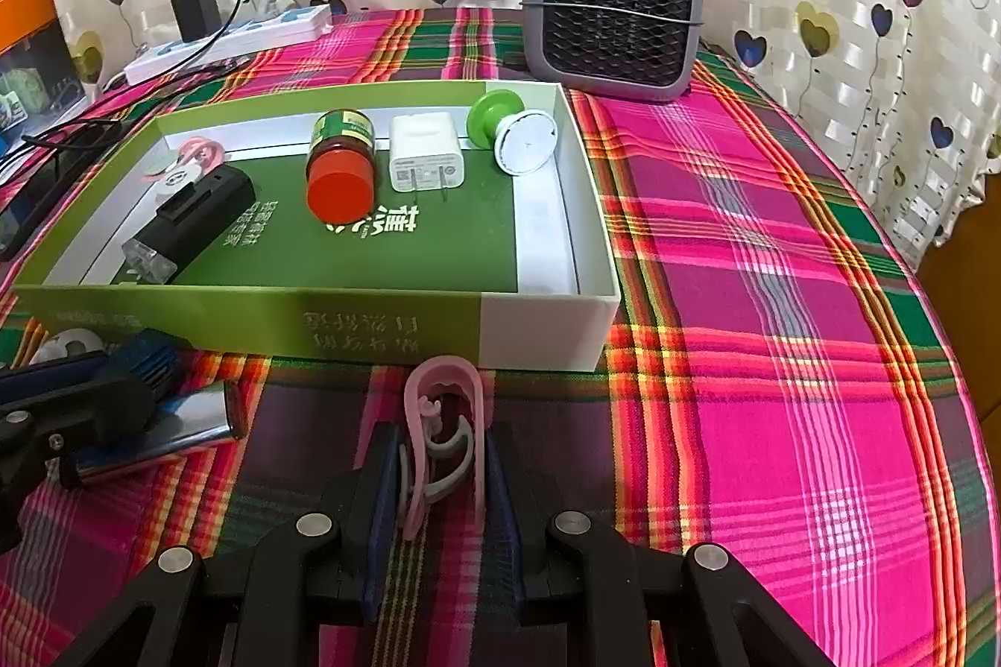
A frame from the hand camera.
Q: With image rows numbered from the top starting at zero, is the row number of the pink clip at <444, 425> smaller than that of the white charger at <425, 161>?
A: no
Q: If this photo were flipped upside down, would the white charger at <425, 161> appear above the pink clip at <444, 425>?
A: no
